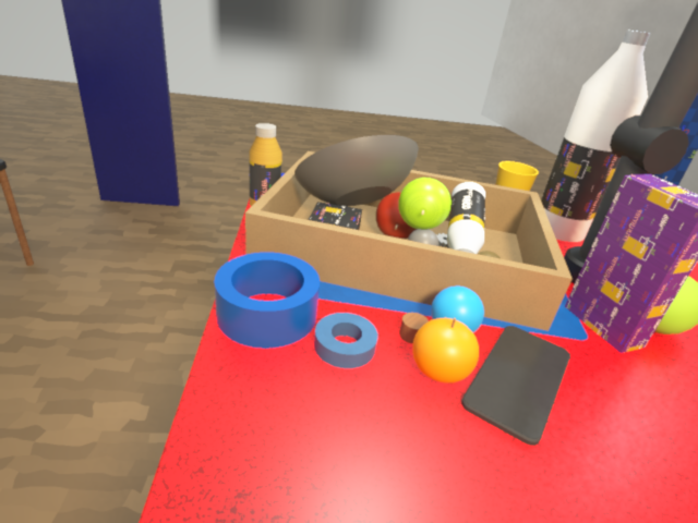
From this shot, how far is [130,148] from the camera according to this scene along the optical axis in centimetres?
235.7

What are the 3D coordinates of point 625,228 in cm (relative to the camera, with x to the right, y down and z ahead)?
(30.2, -3.6, 48.6)

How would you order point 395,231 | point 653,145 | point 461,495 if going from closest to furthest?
point 461,495
point 653,145
point 395,231

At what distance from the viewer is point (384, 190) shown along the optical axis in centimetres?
62.8

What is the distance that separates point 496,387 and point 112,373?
1.426 m

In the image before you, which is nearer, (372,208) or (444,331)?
(444,331)

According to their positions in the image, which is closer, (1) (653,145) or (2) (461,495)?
(2) (461,495)

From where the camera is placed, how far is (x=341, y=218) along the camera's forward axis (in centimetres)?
64.4

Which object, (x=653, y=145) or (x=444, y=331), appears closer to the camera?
(x=444, y=331)

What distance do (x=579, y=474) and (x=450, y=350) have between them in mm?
141

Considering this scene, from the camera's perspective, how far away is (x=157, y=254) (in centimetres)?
211.1

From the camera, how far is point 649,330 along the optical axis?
0.502 metres

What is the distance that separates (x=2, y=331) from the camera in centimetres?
158.4

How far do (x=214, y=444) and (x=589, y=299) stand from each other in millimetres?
449

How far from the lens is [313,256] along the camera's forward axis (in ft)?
1.790

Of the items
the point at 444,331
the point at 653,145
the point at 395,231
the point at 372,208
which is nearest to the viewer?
the point at 444,331

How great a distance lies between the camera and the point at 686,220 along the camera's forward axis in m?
0.427

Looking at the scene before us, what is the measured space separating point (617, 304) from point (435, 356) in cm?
24.7

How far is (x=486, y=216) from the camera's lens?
0.731 m

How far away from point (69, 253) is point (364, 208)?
183.3 centimetres

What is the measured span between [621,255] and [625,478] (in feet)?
0.776

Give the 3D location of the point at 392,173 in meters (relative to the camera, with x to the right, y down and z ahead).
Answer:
(0.058, -0.118, 0.597)

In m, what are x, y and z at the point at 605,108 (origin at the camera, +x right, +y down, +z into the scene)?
(0.367, -0.219, 0.636)
